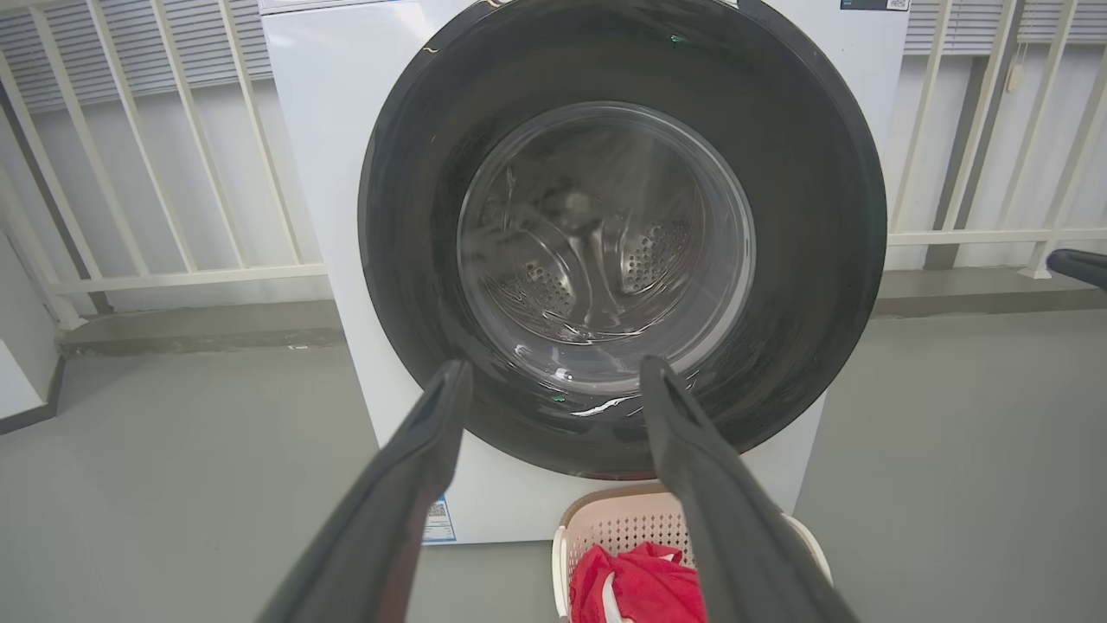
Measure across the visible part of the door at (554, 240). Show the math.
True span ≈ 48.9 cm
Edges: (359, 240), (885, 240)
Apparent span = 885 - 359 = 526 px
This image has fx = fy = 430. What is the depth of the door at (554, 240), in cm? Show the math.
Depth = focal length · true span / apparent span = 430 · 48.9 / 526 = 40.0 cm
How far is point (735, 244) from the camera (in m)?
0.451
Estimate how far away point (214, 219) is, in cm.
128.0
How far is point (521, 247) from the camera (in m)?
0.489
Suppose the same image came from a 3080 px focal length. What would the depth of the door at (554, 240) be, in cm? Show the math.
Depth = focal length · true span / apparent span = 3080 · 48.9 / 526 = 286.3 cm
